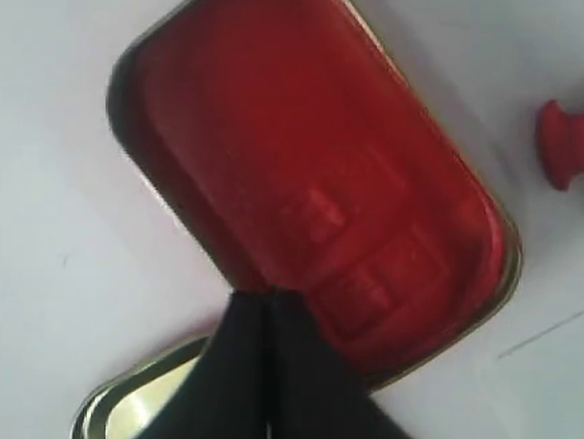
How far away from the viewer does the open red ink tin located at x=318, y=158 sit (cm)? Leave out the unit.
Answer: 21.0
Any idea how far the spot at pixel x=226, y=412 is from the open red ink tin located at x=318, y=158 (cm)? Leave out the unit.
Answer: 13.9
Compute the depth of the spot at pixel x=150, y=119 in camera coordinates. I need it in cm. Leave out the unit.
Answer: 20.0
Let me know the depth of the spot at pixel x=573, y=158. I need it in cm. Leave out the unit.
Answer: 21.5
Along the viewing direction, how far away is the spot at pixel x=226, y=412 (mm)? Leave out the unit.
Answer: 79
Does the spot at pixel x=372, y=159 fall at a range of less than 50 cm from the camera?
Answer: Yes
